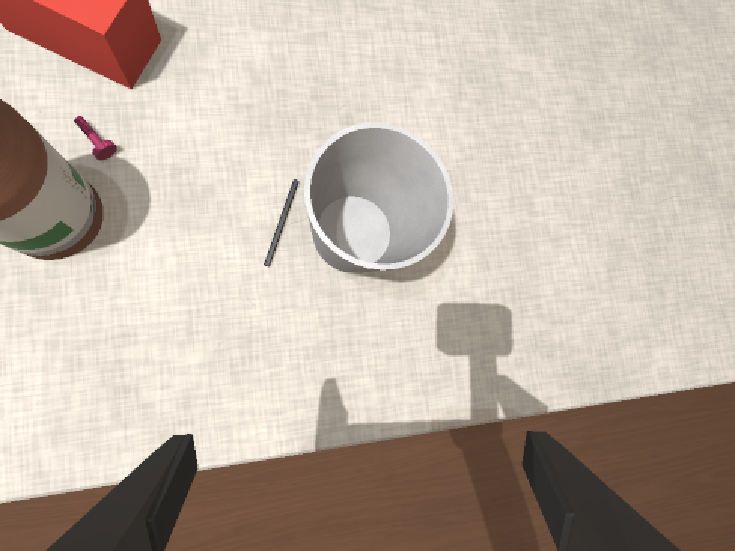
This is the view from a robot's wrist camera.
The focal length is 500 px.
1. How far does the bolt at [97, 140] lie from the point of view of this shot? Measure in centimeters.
Roughly 30.6 centimeters.
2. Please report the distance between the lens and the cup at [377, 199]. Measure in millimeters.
Approximately 336 millimeters.
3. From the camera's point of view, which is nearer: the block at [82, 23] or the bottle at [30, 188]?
Should be the bottle.
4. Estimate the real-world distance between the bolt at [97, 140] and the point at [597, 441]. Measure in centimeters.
The distance is about 143.4 centimeters.
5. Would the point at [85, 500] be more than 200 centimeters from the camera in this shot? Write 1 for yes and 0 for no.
0
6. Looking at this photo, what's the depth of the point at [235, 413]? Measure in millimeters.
Depth: 307 millimeters.
